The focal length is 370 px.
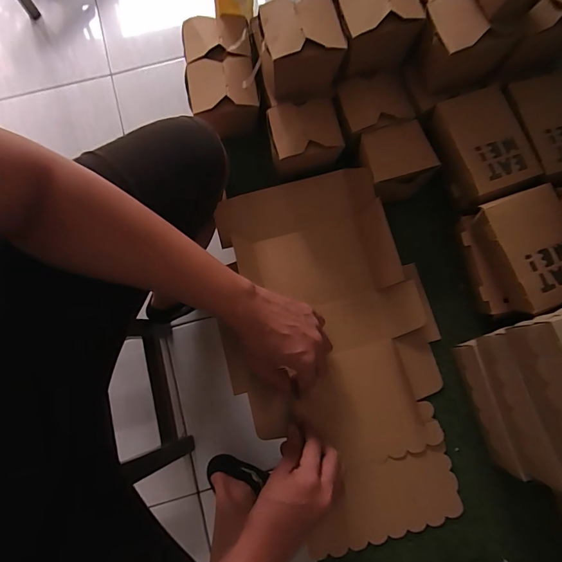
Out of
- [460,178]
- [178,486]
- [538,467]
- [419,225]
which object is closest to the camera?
[538,467]

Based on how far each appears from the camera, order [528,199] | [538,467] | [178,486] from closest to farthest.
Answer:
[538,467] → [528,199] → [178,486]

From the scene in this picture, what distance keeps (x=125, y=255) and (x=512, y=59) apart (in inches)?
21.91

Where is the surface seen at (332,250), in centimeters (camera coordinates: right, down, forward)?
(7.9, -4.7, 58.0)

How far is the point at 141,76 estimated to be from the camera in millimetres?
1176

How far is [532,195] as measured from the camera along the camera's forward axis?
0.484m

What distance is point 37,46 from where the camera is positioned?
1333 millimetres

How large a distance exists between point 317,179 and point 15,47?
1422mm

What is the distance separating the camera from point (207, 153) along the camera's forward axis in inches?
20.69

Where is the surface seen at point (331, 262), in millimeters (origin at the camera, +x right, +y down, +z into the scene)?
(78, -29, 580)

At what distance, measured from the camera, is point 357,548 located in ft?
1.610

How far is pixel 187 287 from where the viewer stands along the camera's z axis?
1.347 feet

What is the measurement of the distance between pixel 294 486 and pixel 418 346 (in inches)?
10.36

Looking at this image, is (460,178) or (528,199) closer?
(528,199)

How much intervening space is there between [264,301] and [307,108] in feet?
0.962

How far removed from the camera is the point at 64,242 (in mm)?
358

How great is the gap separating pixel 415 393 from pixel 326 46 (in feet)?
1.576

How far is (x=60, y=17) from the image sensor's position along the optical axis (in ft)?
4.638

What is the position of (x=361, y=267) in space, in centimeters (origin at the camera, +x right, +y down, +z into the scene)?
(12.2, -2.1, 57.0)

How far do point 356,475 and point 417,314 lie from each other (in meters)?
0.242

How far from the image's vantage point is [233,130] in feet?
1.880

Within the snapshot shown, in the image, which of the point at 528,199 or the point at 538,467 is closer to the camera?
the point at 538,467

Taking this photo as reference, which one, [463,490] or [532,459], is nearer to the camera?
[532,459]
